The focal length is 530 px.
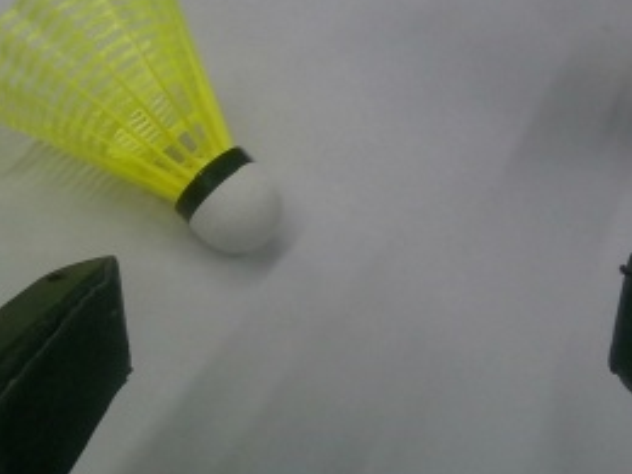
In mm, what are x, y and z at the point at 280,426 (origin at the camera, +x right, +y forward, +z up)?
(-9, 129, -47)

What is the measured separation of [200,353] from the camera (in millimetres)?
136

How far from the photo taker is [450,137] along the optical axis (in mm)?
212

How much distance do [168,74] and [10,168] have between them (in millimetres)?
62

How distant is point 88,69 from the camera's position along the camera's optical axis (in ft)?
0.423

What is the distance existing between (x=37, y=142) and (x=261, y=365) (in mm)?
103

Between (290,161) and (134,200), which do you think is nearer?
(134,200)

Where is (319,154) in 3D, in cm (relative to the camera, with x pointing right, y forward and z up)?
(0.1, 19.1, 3.0)

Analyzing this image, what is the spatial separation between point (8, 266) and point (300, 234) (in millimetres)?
82

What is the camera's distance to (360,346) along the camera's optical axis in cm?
14.7

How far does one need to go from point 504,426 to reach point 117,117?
0.130 metres

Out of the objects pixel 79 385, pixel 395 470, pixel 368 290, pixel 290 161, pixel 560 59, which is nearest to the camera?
pixel 79 385

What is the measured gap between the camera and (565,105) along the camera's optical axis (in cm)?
24.4

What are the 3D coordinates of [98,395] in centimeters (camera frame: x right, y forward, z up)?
(-3.2, 7.7, -2.3)

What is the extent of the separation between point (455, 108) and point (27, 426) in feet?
0.671

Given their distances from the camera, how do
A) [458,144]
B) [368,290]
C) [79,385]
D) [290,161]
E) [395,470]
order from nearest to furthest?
[79,385], [395,470], [368,290], [290,161], [458,144]

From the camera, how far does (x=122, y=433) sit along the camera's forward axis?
120 mm

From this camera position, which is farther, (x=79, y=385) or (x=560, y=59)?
(x=560, y=59)

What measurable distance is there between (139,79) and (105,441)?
3.46 inches

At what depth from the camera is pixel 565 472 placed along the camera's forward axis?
13.7 centimetres

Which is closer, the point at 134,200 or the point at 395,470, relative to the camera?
the point at 395,470

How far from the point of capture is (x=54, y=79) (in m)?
0.129

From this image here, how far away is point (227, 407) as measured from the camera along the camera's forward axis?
0.129 meters
